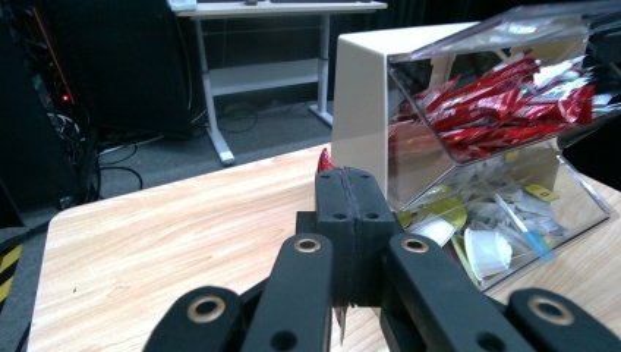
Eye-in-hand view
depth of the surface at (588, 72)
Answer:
1.0ft.
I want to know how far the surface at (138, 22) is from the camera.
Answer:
4.4ft.
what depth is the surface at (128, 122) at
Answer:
5.6ft.
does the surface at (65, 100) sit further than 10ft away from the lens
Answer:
No.
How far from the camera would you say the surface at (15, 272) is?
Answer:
3.5ft.
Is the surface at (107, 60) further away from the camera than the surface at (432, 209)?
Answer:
Yes.
